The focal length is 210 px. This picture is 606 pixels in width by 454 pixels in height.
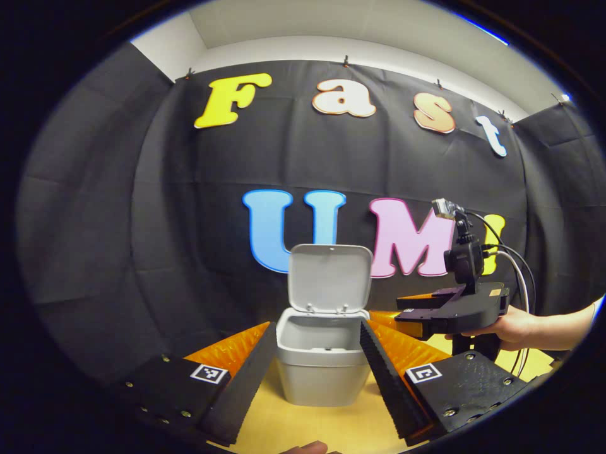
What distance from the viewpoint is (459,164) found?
0.581m

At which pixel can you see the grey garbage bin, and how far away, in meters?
(322,371), 0.300 meters

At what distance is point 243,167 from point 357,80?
62.5cm

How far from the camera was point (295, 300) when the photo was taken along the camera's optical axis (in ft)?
1.554

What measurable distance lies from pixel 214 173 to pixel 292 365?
0.690m

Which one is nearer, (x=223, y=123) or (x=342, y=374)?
(x=342, y=374)

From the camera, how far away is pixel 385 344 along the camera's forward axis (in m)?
0.096

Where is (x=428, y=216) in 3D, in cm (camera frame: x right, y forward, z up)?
(43.5, 60.6, 4.4)

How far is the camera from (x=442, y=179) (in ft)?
1.954

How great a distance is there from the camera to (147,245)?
59.6cm

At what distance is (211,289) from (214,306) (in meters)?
0.090

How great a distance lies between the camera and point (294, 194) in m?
0.648

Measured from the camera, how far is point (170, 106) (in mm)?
591

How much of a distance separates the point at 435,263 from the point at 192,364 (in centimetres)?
77.5

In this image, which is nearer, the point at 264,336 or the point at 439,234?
the point at 264,336

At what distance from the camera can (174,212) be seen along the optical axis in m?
0.657

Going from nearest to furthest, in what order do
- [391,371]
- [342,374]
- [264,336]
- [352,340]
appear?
[391,371] < [264,336] < [342,374] < [352,340]

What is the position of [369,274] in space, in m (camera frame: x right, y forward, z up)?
(0.158, 0.451, -0.130)

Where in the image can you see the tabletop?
(317, 425)
